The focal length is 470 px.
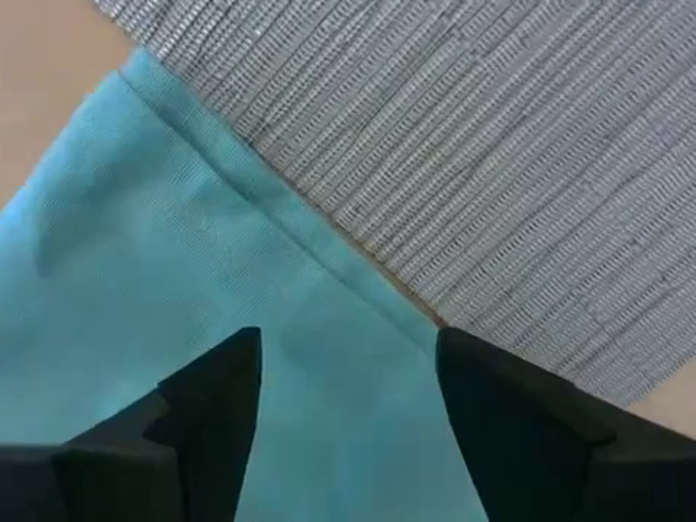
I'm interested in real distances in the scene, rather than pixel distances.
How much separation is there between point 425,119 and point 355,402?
79mm

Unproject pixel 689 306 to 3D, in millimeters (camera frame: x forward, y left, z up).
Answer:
(159, -109, -15)

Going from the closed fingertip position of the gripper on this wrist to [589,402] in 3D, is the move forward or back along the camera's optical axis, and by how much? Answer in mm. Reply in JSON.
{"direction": "back", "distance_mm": 37}

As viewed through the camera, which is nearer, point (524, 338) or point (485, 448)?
point (485, 448)

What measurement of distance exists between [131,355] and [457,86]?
0.11m

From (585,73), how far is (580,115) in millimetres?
10

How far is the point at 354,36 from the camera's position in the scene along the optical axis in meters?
0.11

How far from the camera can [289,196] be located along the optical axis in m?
0.12

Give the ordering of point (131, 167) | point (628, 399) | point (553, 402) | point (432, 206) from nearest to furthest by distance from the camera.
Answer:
point (553, 402) < point (131, 167) < point (432, 206) < point (628, 399)

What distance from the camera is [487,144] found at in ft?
0.42

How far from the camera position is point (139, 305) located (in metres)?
0.11

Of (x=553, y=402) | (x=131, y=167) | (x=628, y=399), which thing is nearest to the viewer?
(x=553, y=402)

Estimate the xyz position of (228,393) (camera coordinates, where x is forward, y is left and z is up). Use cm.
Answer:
(7.6, 2.0, -2.2)

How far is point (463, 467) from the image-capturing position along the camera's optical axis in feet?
0.51

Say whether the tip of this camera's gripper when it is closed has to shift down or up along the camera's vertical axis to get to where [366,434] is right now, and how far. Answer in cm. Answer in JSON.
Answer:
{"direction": "down", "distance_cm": 3.1}

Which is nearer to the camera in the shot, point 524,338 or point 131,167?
point 131,167

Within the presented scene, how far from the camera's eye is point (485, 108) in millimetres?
124

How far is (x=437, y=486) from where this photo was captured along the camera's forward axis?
0.493ft

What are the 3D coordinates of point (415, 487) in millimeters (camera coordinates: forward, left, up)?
(148, -21, -71)

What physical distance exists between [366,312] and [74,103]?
0.289ft

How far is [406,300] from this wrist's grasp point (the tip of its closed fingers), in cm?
3.0

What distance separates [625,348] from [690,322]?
0.89 inches

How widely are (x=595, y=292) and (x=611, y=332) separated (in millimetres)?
17

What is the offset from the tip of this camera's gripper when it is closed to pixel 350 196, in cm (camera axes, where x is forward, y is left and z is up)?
(1.5, 0.0, 3.7)

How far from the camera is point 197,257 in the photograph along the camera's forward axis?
112 mm

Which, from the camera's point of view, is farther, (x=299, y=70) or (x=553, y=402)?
(x=299, y=70)

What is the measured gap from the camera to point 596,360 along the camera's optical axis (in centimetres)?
16.0
